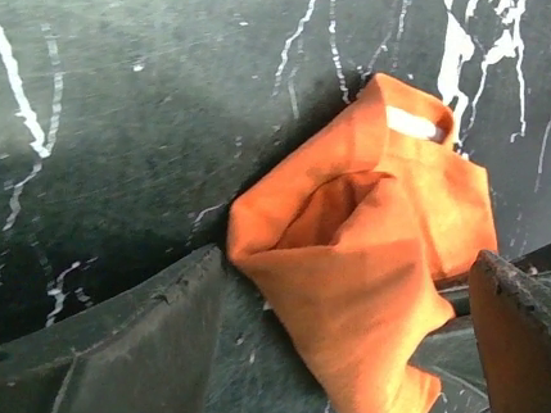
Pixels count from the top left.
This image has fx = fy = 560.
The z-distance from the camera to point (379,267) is 150 mm.
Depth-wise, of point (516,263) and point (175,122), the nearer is point (175,122).
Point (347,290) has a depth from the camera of 152 mm.
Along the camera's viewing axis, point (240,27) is 136 mm out.
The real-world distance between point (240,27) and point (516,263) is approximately 140 mm.
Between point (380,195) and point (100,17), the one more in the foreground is point (100,17).
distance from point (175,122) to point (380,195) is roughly 58 mm
